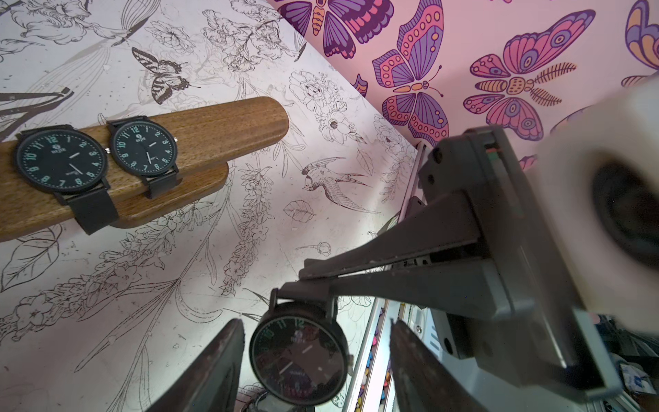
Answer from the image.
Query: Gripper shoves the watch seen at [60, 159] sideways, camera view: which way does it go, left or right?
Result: Left.
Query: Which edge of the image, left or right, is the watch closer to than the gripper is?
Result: Left.
